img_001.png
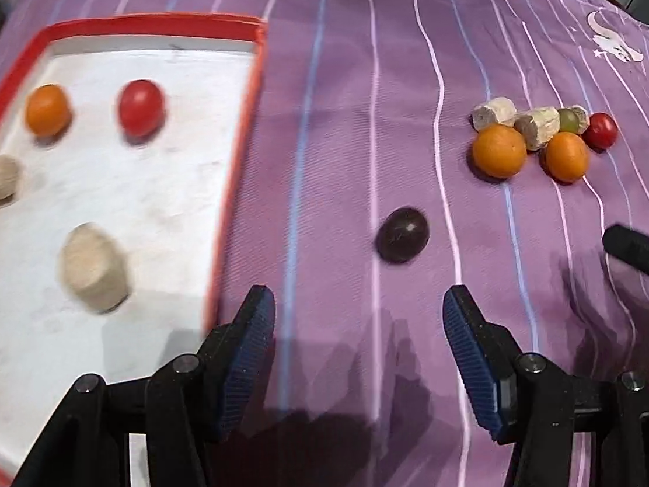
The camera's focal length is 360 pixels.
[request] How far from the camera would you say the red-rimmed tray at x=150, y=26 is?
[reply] That's 0.203 m.
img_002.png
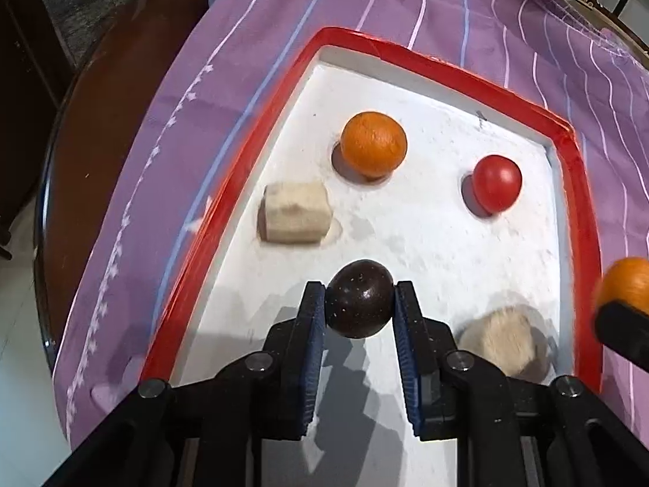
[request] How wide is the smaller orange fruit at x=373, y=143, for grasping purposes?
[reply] About 0.035 m, judging by the image.
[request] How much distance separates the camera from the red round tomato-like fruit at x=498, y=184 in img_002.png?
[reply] Around 0.190 m.
